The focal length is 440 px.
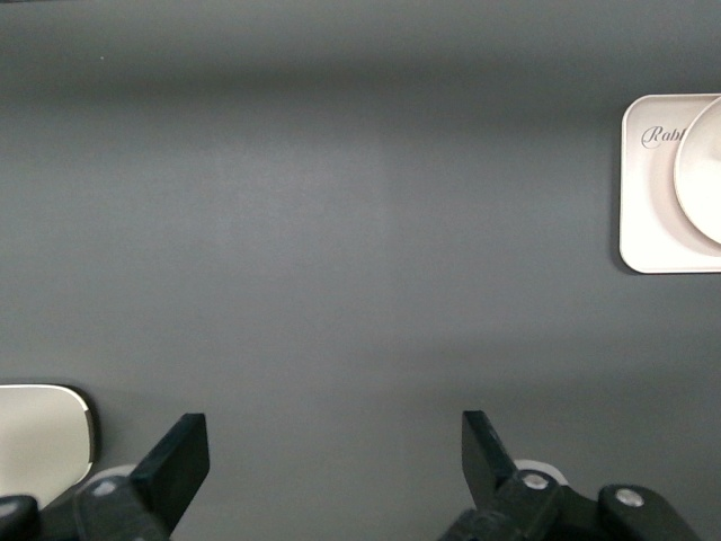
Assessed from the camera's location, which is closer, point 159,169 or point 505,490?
point 505,490

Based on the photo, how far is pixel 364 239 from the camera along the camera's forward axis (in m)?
0.560

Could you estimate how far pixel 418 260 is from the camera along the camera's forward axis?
56.1 centimetres

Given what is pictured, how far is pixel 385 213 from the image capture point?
557 millimetres

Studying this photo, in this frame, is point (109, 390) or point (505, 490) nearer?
point (505, 490)

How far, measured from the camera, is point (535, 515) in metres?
0.092

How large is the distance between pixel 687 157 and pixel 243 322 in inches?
23.85

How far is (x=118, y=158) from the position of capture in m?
0.557

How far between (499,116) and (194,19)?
0.404 meters

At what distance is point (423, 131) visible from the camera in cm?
55.1

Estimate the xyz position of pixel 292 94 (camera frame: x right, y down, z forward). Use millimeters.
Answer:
(-91, -229, 550)

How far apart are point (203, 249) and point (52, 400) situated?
27.2 centimetres

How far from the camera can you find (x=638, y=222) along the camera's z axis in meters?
0.554

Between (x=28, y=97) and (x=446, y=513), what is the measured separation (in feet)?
2.516

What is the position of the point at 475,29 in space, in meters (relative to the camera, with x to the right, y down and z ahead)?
(0.140, -0.308, 0.544)

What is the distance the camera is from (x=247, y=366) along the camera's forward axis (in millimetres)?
571

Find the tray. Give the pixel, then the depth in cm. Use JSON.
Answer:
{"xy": [648, 209], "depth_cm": 55.3}
